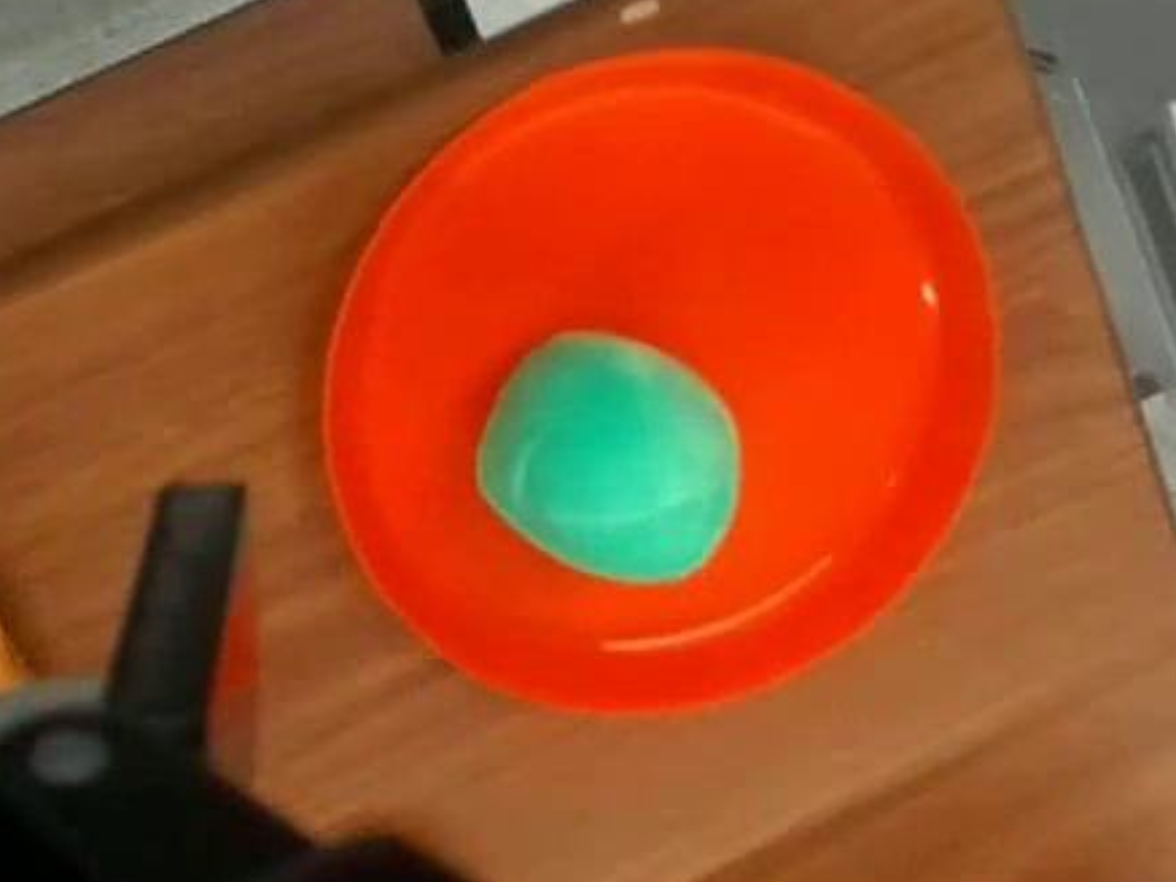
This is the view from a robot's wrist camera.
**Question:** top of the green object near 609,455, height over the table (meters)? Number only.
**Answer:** 0.071

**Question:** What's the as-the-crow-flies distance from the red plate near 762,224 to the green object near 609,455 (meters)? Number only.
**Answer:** 0.091

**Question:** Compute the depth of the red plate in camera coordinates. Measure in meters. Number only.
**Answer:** 0.527

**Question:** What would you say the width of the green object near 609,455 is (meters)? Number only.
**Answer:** 0.064

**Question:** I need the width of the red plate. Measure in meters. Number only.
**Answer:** 0.185

